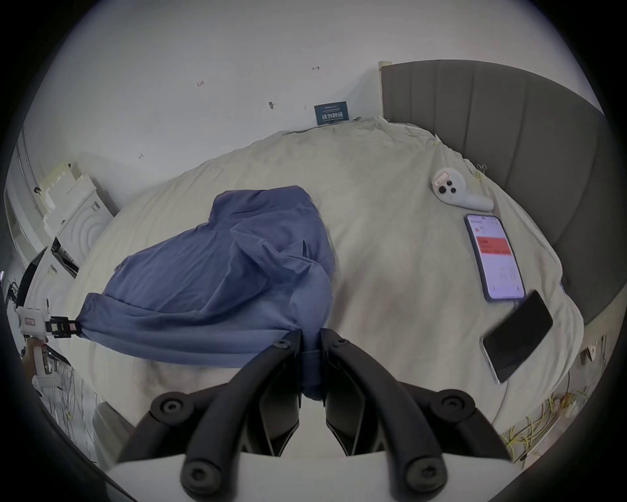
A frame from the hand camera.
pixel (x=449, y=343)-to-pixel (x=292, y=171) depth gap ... 0.297 metres
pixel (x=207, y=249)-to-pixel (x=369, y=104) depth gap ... 0.486 metres
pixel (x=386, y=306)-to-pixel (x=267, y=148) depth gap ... 0.489 metres
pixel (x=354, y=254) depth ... 0.259 metres
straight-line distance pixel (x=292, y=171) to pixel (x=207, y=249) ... 0.289 metres
